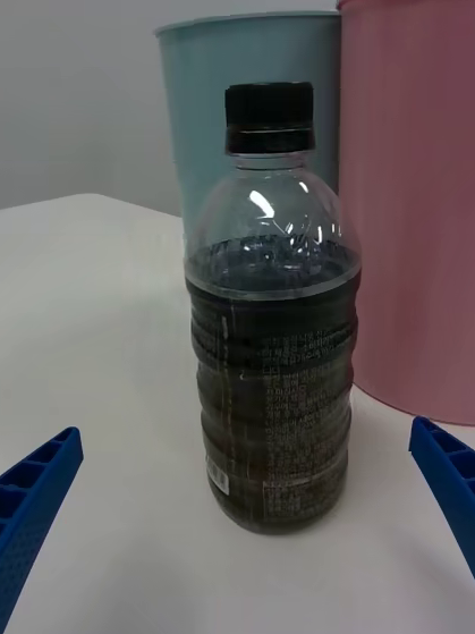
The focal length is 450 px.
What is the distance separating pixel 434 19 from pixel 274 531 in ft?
0.746

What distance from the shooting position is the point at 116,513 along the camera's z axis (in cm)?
21.8

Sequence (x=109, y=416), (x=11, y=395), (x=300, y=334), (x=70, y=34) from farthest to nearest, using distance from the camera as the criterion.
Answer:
1. (x=70, y=34)
2. (x=11, y=395)
3. (x=109, y=416)
4. (x=300, y=334)

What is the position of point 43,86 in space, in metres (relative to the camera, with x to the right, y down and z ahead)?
(-0.552, -0.656, 1.252)

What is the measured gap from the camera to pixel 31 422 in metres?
0.282

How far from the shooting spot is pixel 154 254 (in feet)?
1.790

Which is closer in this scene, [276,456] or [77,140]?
[276,456]

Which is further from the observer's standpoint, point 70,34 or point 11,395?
point 70,34

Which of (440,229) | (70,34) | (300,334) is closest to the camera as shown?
(300,334)

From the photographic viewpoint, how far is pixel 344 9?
222 mm

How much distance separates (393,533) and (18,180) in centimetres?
139.5

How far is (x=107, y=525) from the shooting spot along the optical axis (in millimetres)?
212

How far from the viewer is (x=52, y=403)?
0.298 meters

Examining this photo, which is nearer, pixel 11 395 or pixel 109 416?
pixel 109 416

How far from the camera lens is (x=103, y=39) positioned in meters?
1.309

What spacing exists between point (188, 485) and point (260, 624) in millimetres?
76

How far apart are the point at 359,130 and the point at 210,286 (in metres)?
0.136

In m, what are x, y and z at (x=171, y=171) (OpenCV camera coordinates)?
(-0.238, -0.526, 1.607)

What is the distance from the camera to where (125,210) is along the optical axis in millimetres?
752

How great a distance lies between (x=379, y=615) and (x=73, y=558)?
130mm

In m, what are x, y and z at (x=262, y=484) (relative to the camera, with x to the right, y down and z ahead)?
(0.010, 0.070, 0.187)

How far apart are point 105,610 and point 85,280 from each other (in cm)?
36.4

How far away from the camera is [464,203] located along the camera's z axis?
200mm
